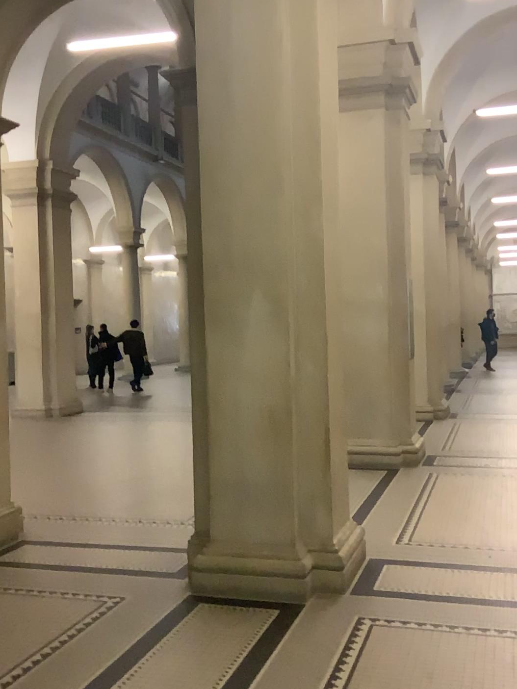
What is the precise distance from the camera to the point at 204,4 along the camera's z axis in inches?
184

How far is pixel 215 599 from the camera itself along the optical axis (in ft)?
14.9

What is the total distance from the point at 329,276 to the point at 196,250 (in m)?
0.84

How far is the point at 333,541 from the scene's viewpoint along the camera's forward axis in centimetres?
480

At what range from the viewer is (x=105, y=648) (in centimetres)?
392

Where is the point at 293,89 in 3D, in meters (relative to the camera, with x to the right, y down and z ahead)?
(0.21, -1.55, 4.67)

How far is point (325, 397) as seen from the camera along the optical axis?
4.76 m

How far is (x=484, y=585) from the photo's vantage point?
4517 mm

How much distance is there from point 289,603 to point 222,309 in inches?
68.2

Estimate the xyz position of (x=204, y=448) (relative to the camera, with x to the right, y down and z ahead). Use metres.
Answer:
(-0.32, 0.63, 4.72)

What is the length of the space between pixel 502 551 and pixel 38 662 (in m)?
2.83

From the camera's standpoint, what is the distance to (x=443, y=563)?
15.8 ft

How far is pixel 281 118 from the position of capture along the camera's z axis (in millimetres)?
4637

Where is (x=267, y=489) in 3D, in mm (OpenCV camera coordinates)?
(51, 856, 4617)

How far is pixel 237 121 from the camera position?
15.1ft
